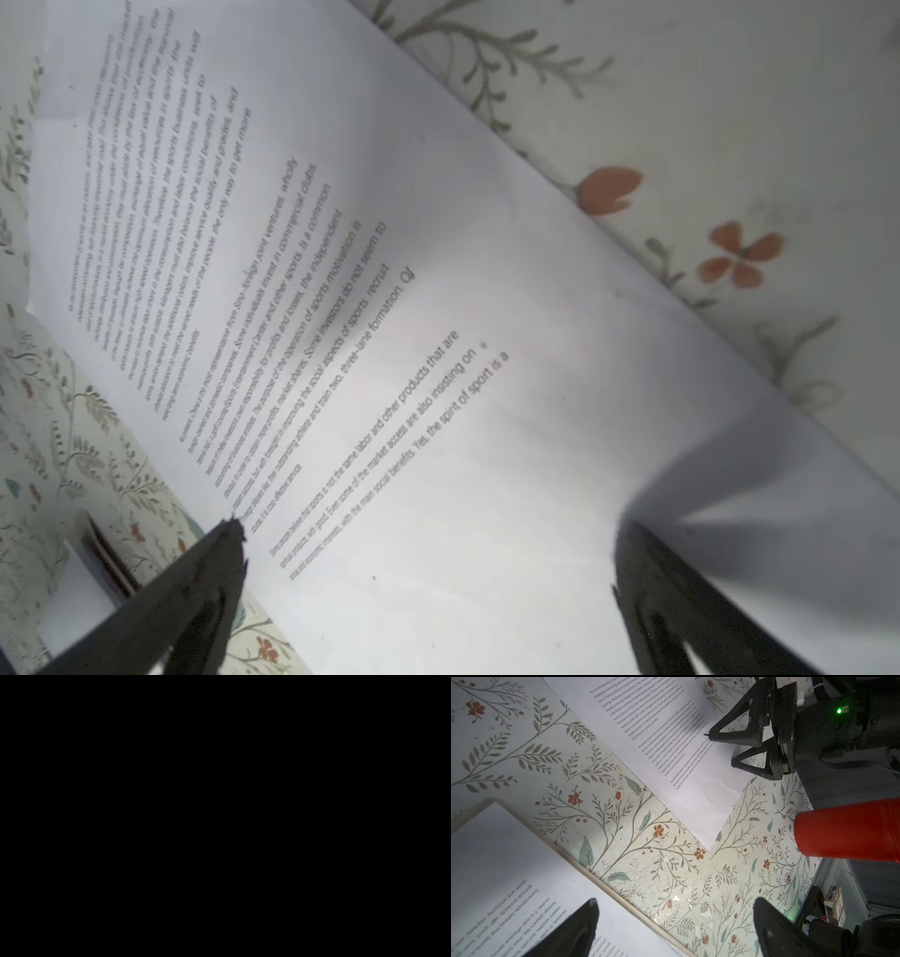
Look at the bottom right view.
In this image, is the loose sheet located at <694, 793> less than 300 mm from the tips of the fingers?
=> Yes
